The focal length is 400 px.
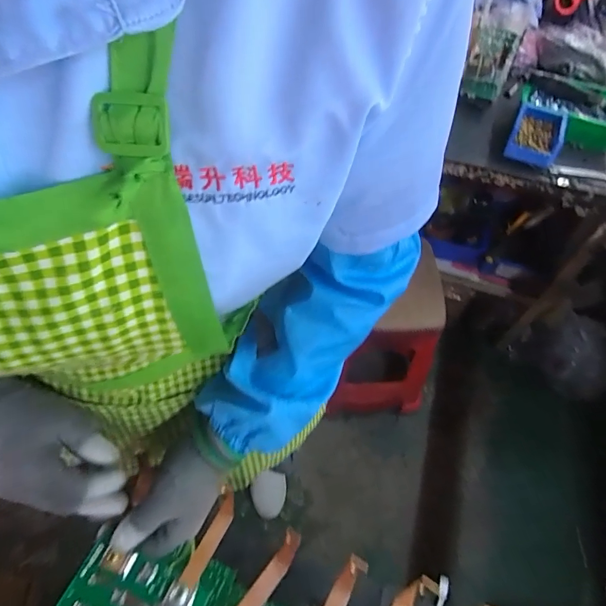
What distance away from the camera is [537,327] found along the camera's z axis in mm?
1270

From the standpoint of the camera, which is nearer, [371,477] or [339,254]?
[339,254]

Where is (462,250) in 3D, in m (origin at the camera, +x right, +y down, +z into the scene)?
(0.497, -0.166, 1.193)

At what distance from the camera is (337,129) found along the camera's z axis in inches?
6.34

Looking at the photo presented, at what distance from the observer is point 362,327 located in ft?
1.173

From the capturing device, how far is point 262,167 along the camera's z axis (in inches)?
6.61

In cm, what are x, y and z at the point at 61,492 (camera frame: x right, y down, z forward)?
(-19.6, 15.3, 35.3)

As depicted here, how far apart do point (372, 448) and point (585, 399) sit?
0.733 meters

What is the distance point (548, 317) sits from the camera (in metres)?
1.224

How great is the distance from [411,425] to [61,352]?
1209mm

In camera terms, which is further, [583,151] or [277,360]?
[583,151]

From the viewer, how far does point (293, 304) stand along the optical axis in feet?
1.164

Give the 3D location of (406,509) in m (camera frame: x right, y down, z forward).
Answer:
(0.292, 0.569, 1.142)

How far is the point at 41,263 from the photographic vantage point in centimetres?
17.5

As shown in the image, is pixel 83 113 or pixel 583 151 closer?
pixel 83 113

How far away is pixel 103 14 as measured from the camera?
119 mm

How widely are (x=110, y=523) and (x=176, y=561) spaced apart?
71 mm

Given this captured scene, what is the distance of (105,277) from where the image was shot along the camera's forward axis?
191mm

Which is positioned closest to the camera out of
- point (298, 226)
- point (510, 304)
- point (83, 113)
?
point (83, 113)

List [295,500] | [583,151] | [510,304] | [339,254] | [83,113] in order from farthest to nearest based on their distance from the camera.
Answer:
[510,304]
[295,500]
[583,151]
[339,254]
[83,113]

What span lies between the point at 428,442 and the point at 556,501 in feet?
1.225

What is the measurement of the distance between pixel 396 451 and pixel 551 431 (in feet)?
1.607

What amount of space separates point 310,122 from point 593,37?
4.811 ft
